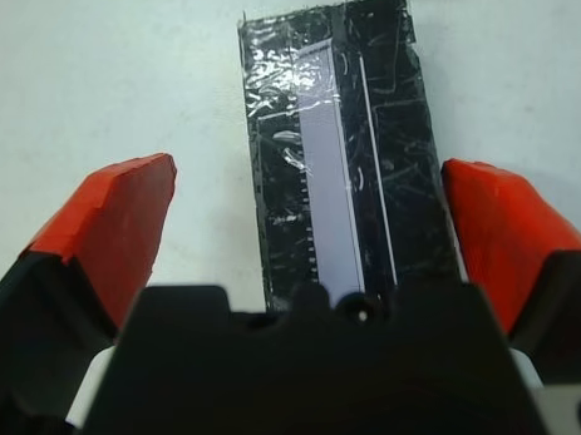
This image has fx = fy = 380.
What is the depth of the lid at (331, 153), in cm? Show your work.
Actual size ≈ 5.1 cm
Edge pixels: (252, 169), (432, 135)
Size in pixels = √((432 − 252)² + (169 − 135)²) = 183 px
Depth = focal length × actual size ÷ size in pixels = 380 × 5.1 ÷ 183 = 10.6 cm
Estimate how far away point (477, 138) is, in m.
0.126
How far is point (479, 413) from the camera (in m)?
0.043
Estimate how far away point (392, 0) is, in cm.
11.0
